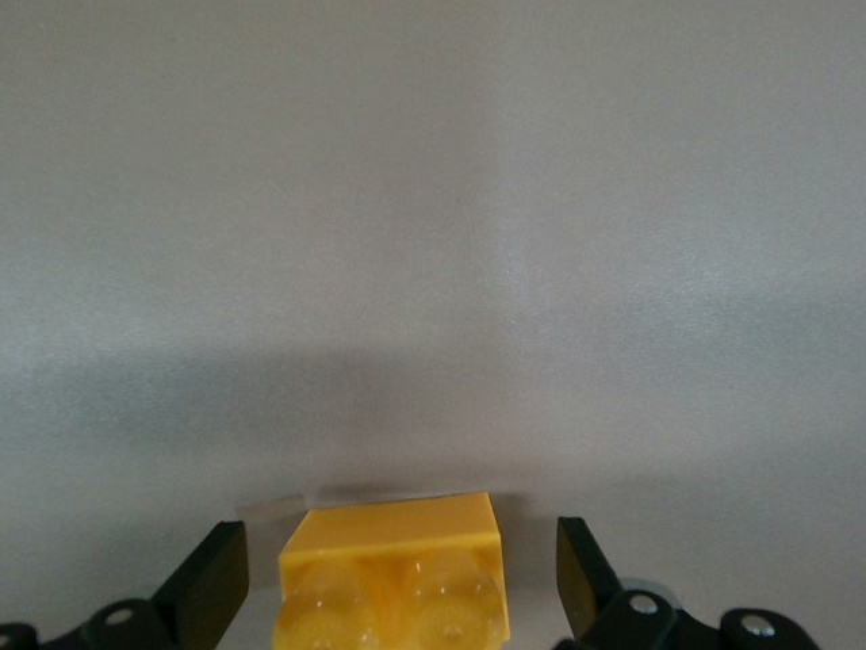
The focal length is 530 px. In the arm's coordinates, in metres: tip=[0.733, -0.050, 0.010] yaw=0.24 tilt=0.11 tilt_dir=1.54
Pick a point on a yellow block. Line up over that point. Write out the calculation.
Yellow block: at (401, 574)
Going straight down, the gripper lands at: (404, 529)
Error right in the image ~ -0.001 m
Error up in the image ~ -0.007 m
Image right, in the arm's axes = (cos(yaw), sin(yaw)) = (cos(0.24), sin(0.24)) = (0.971, 0.238)
Image up, in the arm's axes = (-sin(yaw), cos(yaw)) = (-0.238, 0.971)
Move = error right * image right + error up * image up = -0.001 * (0.971, 0.238) + (-0.007) * (-0.238, 0.971) = (0.001, -0.007) m
Goal = tip + move = (0.733, -0.050) + (0.001, -0.007) = (0.734, -0.057) m
Length of the move = sqrt(0.001**2 + (-0.007)**2) = 0.007 m
Lined up before the move (within 0.02 m)? 0.007 < 0.02, so yes
